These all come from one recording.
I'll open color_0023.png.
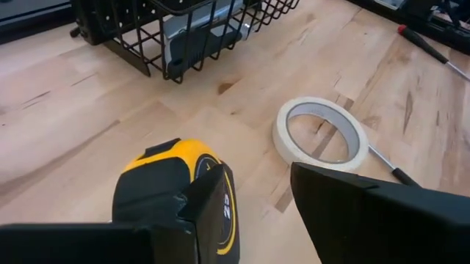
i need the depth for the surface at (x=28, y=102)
23.0 centimetres.

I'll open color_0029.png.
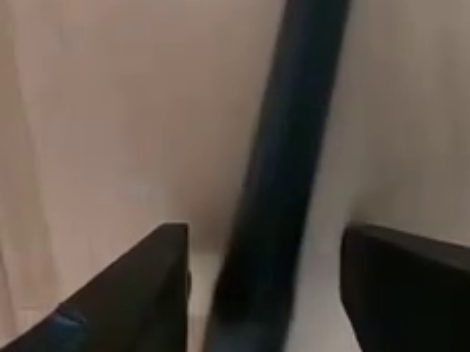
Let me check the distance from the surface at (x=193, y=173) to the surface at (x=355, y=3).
3.1 centimetres.

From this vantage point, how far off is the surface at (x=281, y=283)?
9.6 centimetres.

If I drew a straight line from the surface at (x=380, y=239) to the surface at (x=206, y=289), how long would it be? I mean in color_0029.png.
2.9 centimetres.

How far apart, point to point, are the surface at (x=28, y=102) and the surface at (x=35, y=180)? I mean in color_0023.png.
9.0 centimetres.

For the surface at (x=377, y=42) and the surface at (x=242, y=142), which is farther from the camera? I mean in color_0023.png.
The surface at (x=377, y=42).

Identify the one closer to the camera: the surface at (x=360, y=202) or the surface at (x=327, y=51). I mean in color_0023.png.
The surface at (x=360, y=202).

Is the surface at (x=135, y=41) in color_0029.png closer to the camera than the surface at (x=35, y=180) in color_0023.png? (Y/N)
Y.

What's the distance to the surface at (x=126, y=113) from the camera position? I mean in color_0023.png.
24.3 centimetres.

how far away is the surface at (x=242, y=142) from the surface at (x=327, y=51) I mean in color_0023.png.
24.3 centimetres.

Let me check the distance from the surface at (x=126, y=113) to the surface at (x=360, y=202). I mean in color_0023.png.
23.5 centimetres.

